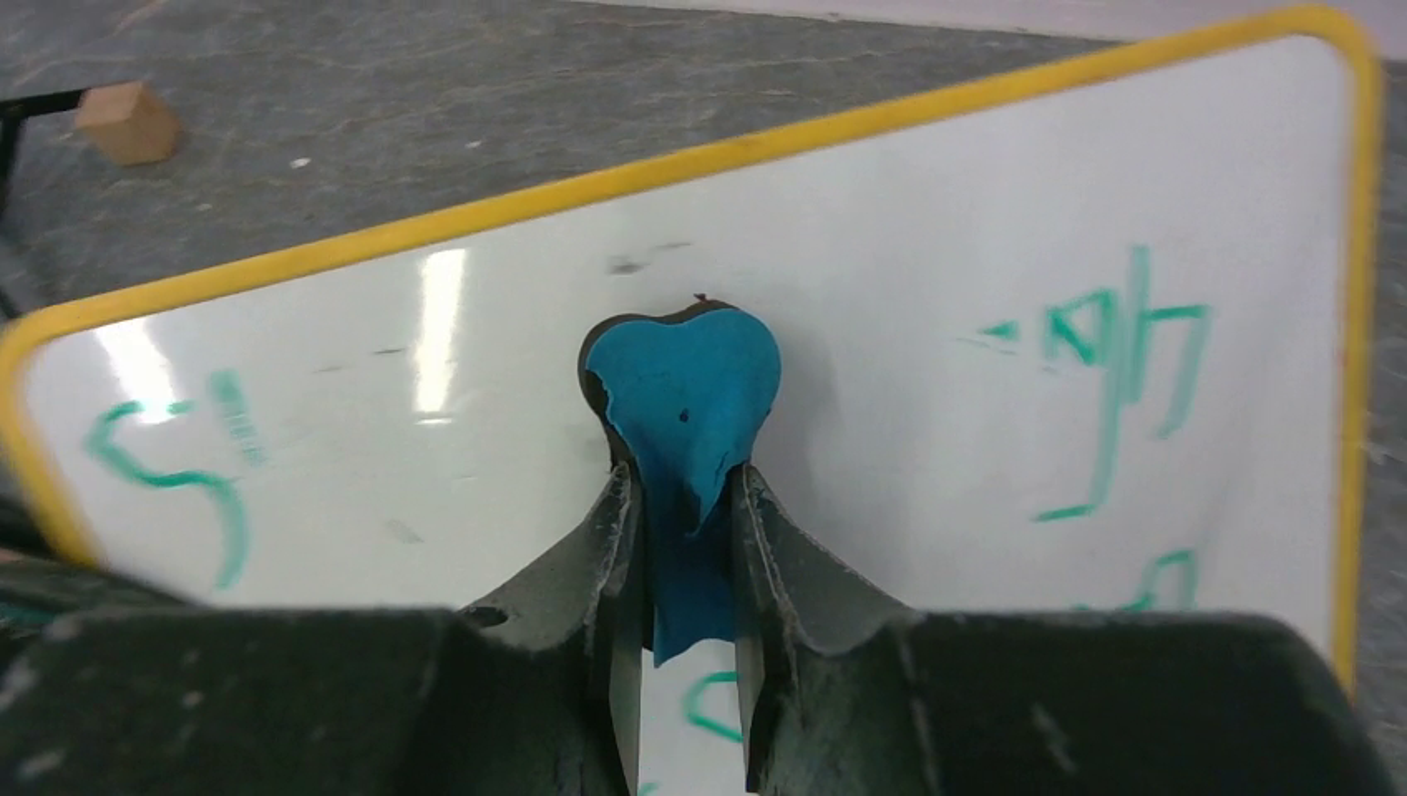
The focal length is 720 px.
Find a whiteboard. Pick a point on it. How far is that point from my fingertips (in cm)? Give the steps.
Where the fingertips would meet: at (692, 481), depth: about 15.0 cm
Whiteboard: at (1042, 252), depth: about 15.7 cm
Ahead = object depth - fingertip depth = 15.7 - 15.0 = 0.7 cm
Right of the fingertips: about 7.7 cm
Down from the fingertips: about -4.9 cm
Distance = sqrt(ahead^2 + right^2 + down^2) = sqrt(0.7^2 + 7.7^2 + (-4.9)^2) = 9.2 cm
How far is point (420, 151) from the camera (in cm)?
38.6
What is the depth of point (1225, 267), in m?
0.17
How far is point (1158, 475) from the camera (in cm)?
18.0
